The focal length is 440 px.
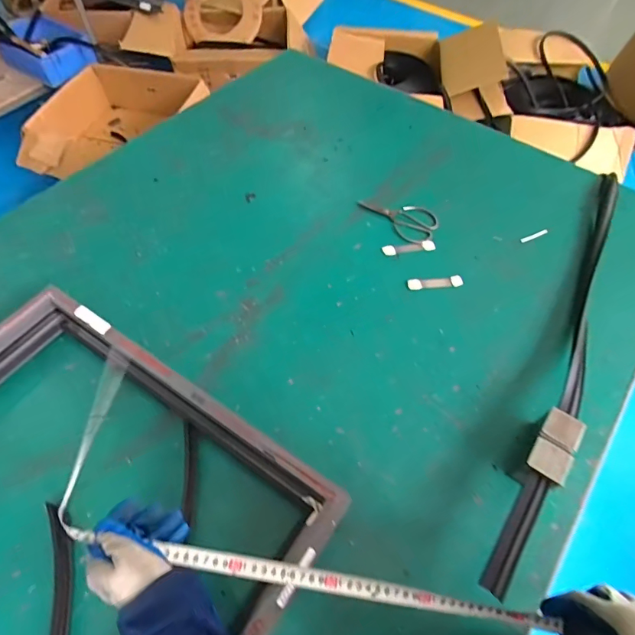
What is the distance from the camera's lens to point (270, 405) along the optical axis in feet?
2.442

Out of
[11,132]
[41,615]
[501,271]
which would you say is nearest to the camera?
[41,615]

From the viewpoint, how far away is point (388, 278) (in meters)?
0.893

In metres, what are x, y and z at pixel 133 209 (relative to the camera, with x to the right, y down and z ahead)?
(-0.404, -0.238, 0.971)

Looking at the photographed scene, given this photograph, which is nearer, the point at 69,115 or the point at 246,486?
the point at 246,486

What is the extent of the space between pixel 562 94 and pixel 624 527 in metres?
1.782

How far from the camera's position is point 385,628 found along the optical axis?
57.0 cm

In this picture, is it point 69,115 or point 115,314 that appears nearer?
point 115,314

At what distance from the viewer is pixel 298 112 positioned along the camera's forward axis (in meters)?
1.210

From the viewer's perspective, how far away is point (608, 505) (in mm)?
1404

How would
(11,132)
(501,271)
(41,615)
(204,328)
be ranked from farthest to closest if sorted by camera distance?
(11,132) → (501,271) → (204,328) → (41,615)

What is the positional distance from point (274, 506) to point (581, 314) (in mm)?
597

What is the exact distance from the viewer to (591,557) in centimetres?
139.0

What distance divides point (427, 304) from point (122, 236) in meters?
0.646

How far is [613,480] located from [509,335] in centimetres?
100.3

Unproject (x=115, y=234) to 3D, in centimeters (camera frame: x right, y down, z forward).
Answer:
(-42.9, -17.6, 93.6)

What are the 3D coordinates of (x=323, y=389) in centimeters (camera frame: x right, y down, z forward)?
(1.0, 12.4, 75.7)

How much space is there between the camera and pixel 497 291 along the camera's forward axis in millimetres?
872

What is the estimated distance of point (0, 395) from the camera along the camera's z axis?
0.739 m

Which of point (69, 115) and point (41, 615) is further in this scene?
point (69, 115)

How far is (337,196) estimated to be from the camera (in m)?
0.998

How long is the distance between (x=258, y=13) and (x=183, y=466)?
2518 mm

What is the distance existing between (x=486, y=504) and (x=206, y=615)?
44.7cm
